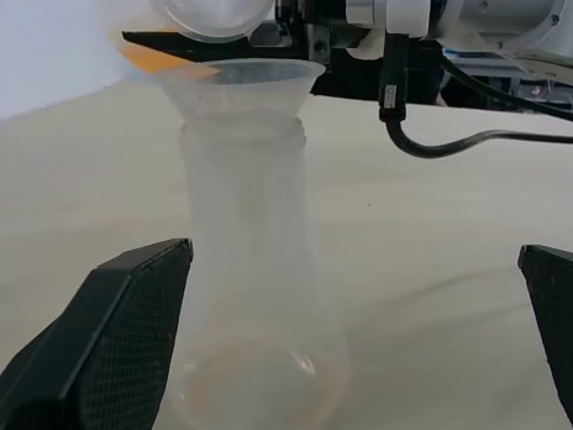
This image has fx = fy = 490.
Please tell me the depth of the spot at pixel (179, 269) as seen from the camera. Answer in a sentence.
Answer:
I'd say 97 mm.
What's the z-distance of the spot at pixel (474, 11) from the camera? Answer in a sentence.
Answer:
I'd estimate 214 mm.
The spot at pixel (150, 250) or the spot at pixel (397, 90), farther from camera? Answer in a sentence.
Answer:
The spot at pixel (397, 90) is farther.
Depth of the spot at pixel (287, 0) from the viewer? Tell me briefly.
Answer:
203 mm or so.
